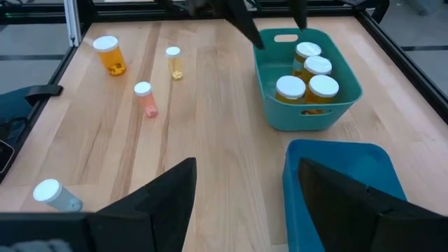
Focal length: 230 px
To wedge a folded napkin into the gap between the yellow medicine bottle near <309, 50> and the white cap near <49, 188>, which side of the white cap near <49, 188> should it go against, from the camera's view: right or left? Right.
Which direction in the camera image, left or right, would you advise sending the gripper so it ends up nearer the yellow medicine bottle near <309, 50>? Right.
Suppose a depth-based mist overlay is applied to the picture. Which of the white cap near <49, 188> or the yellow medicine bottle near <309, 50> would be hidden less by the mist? The white cap.
